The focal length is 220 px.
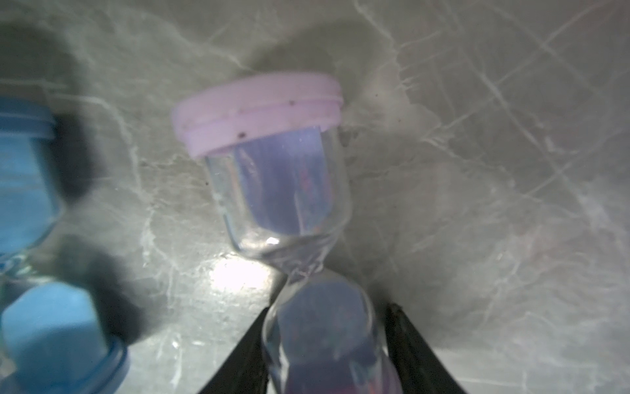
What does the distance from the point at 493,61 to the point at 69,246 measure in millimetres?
178

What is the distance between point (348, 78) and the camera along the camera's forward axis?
80 millimetres

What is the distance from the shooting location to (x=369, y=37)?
78mm

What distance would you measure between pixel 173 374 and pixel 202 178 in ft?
0.292

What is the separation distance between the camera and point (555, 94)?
3.21 inches

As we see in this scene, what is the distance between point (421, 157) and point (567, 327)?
101 millimetres

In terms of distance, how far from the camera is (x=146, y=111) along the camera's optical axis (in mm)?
81

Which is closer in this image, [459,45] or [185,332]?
[459,45]

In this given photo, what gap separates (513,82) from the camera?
81 millimetres

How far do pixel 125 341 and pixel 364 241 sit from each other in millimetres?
116

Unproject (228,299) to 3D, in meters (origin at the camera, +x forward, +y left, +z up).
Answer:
(0.097, 0.040, -0.044)

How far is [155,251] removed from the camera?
0.092 meters

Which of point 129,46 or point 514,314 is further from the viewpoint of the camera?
point 514,314

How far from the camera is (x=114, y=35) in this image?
0.251 ft

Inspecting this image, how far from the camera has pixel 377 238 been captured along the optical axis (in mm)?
92

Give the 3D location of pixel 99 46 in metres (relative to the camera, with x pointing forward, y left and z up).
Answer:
(0.077, 0.078, 0.048)

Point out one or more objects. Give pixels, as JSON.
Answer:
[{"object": "lilac hourglass", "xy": [279, 191]}]
